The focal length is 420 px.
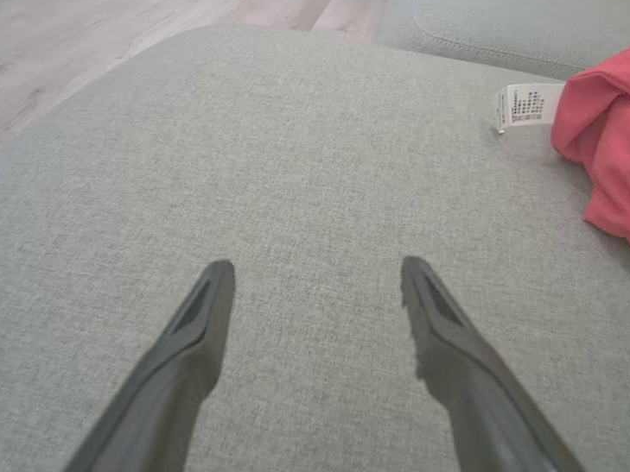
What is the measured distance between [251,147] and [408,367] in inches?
6.18

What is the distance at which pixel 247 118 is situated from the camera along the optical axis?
0.28 metres

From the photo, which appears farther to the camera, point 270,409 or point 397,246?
point 397,246

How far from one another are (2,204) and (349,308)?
0.19 metres

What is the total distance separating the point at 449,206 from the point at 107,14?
1482mm

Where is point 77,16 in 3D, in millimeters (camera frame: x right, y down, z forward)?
(-737, -681, 1276)

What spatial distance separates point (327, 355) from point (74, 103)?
0.26m

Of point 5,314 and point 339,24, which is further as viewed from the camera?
point 339,24

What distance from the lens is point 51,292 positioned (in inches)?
7.02

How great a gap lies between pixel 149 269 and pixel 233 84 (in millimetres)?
179

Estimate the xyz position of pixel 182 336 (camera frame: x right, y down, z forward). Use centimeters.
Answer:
(-2.6, 2.0, 8.2)

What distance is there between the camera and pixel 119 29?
48.81 inches

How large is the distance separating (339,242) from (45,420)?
0.14m

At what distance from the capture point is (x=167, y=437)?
2.68 inches

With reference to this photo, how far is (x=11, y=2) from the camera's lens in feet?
4.31

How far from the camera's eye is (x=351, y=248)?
0.20 meters

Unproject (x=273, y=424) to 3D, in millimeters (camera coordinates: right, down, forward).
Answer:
(-15, 68, 151)

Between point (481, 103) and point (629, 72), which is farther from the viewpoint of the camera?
point (481, 103)

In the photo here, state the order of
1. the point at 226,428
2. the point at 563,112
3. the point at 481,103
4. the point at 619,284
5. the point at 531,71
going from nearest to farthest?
the point at 226,428 < the point at 619,284 < the point at 563,112 < the point at 481,103 < the point at 531,71

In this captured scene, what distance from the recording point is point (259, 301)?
181 mm

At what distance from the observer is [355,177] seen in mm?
239

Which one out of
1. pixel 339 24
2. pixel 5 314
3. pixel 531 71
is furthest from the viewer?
pixel 339 24

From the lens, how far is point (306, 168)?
24.3cm
